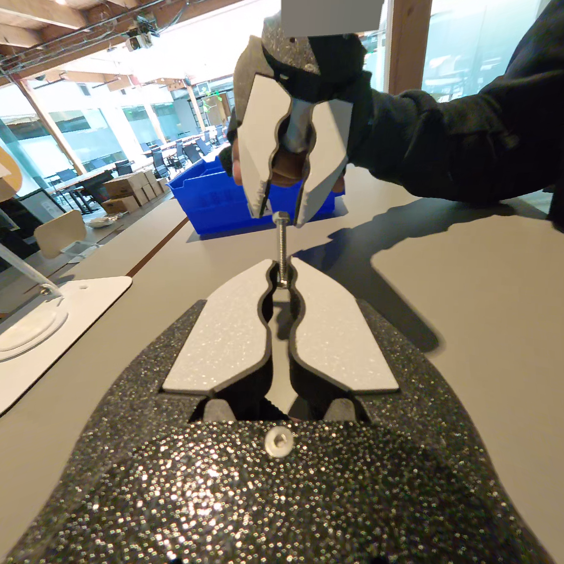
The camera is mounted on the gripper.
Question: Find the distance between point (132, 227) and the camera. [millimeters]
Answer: Its depth is about 589 mm.

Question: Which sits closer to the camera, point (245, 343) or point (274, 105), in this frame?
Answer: Point (245, 343) is closer.

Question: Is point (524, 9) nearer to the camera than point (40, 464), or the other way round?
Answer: Point (40, 464) is closest.

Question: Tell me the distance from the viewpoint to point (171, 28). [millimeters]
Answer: 4535 mm from the camera.

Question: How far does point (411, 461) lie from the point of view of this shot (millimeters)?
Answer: Somewhere near 47 mm.

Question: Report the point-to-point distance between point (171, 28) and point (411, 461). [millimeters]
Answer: Approximately 6977 mm.

